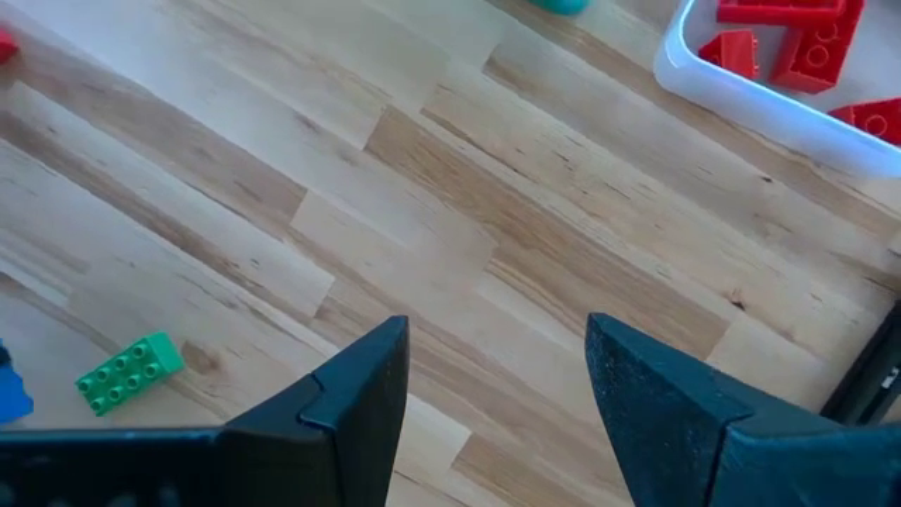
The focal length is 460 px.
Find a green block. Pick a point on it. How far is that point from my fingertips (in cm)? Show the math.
Where the fingertips would meet: pixel (504, 332), depth ≈ 10.9 cm
Green block: pixel (148, 361), depth ≈ 32.4 cm
Forward = object depth - fingertip depth = 32.4 - 10.9 = 21.5 cm
Right of the fingertips ≈ -23.5 cm
Down from the fingertips ≈ 5.8 cm
Distance = sqrt(forward^2 + right^2 + down^2) = sqrt(21.5^2 + (-23.5)^2 + 5.8^2) = 32.4 cm
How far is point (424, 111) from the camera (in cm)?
32.8
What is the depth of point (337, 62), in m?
0.33
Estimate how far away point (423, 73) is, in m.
0.33
